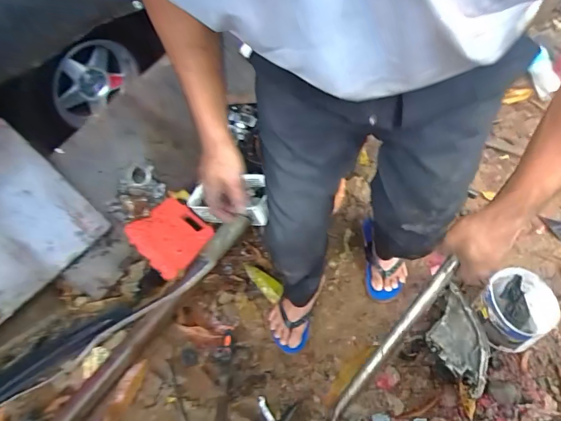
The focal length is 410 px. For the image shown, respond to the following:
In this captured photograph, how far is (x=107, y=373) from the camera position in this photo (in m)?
1.043

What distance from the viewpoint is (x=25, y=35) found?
3.672 ft

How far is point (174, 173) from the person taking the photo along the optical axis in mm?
1399

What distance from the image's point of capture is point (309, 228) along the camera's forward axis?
70.9cm

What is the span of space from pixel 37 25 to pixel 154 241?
0.700 metres

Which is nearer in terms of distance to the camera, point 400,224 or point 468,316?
point 400,224

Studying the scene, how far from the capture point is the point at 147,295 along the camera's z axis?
114.7 centimetres

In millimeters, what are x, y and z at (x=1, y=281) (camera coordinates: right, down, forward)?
(-770, 195, 1121)

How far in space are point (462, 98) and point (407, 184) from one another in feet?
0.560

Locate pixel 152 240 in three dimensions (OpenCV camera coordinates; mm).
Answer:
(-390, 91, 1241)

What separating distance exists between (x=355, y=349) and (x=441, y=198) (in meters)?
0.588

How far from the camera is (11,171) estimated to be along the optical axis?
111.1cm

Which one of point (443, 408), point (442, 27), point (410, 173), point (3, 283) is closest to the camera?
point (442, 27)

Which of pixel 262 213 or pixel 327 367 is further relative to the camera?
pixel 262 213

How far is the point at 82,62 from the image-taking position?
202.3 cm

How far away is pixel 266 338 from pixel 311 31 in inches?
36.83

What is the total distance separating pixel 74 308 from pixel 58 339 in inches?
4.05

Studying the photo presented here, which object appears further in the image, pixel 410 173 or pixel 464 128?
pixel 410 173

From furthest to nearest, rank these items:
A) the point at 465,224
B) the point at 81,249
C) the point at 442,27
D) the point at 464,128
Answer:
the point at 81,249 > the point at 464,128 > the point at 465,224 > the point at 442,27

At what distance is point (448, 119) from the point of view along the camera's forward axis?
553 millimetres

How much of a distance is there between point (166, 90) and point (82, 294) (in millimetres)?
747

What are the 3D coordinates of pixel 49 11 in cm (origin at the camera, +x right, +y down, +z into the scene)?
(-67.5, -58.3, 119.2)

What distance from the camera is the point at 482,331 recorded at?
3.250ft
